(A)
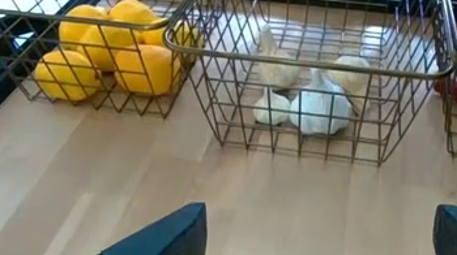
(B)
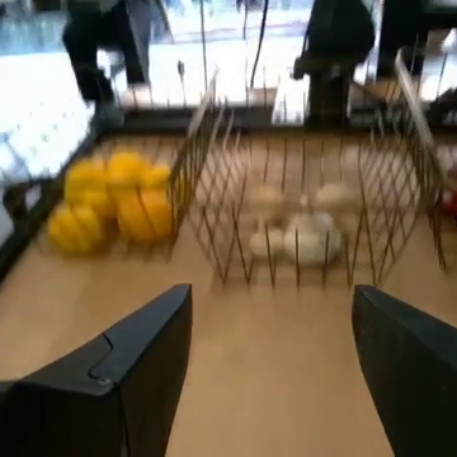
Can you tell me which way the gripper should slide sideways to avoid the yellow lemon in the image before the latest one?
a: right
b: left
a
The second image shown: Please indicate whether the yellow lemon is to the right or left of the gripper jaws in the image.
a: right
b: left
b
